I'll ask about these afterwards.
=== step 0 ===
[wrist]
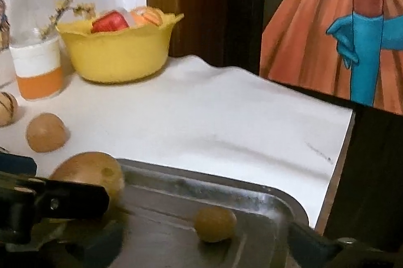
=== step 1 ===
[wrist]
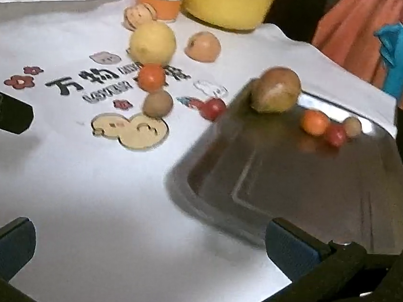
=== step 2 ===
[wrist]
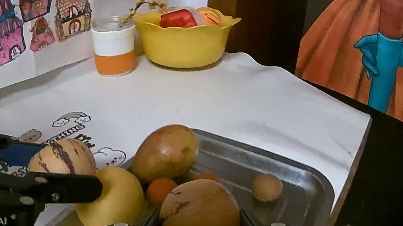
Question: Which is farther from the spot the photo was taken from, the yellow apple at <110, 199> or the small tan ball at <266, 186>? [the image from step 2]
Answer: the small tan ball

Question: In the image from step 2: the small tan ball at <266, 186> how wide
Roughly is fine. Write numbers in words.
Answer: three centimetres

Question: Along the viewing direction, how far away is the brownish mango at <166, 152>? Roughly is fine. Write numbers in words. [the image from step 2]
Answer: twenty-five centimetres

